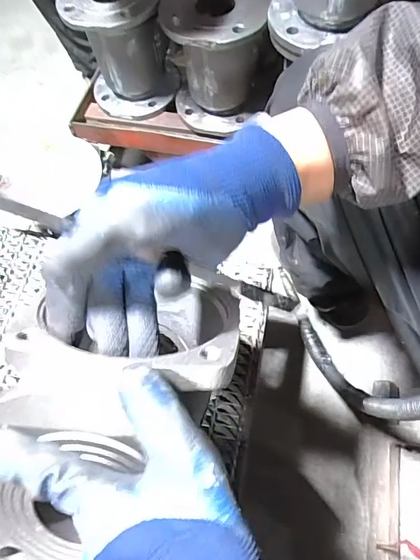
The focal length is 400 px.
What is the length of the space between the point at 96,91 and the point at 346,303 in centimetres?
67.4

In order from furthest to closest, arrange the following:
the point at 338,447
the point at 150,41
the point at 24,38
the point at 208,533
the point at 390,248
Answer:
1. the point at 24,38
2. the point at 150,41
3. the point at 338,447
4. the point at 390,248
5. the point at 208,533

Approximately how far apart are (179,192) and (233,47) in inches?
20.20

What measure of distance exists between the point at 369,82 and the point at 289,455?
565mm

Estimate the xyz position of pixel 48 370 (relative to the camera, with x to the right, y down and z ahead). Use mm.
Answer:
(-95, 53, 245)

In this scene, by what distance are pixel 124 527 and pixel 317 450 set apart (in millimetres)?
512

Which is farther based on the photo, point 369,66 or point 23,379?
point 23,379

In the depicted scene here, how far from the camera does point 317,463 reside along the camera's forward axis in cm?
62.7

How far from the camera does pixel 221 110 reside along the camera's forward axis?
2.497ft

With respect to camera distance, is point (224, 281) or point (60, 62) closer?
point (224, 281)

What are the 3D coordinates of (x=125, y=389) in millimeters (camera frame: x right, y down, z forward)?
(-44, 57, 218)

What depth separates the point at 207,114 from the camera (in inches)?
30.37

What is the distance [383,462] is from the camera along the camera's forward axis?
0.594 meters

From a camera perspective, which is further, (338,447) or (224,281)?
(338,447)

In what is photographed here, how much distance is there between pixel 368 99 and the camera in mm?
217

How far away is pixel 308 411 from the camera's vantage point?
66.4 centimetres

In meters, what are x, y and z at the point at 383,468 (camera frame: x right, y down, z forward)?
(0.249, 0.269, 0.591)

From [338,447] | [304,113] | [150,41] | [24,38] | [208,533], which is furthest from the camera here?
[24,38]

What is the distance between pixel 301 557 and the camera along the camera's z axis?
22.95 inches

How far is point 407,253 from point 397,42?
0.153 meters

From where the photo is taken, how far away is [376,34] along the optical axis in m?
0.230

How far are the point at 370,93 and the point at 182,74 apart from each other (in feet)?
2.537

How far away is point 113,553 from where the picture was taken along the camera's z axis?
0.657ft
